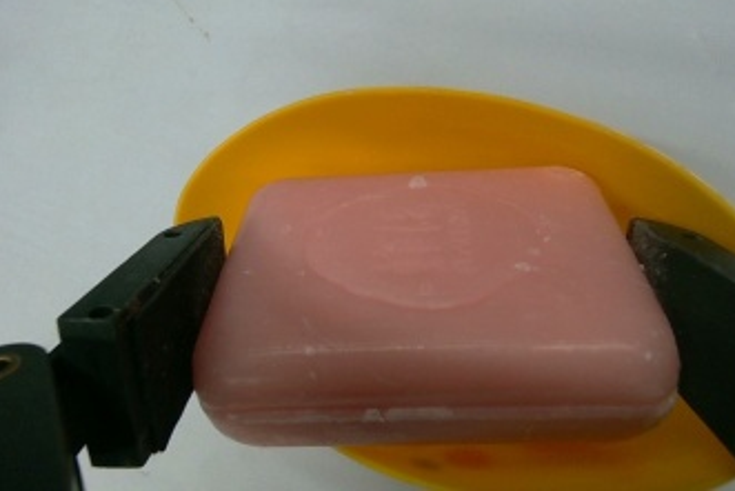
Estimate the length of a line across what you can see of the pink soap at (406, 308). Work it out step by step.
Actual size: about 7.0 cm
Endpoints: (207, 317), (653, 298)
Size in the image = sqrt((653 - 207)^2 + (317 - 298)^2) = 446 px
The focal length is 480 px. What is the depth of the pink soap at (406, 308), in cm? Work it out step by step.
Distance = focal length * actual size / size in the image = 480 * 7.0 / 446 = 7.5 cm
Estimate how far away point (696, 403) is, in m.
0.077
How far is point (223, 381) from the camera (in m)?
0.070
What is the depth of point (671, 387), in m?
0.069
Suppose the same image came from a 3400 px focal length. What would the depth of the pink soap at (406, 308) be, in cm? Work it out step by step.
Distance = focal length * actual size / size in the image = 3400 * 7.0 / 446 = 53.4 cm
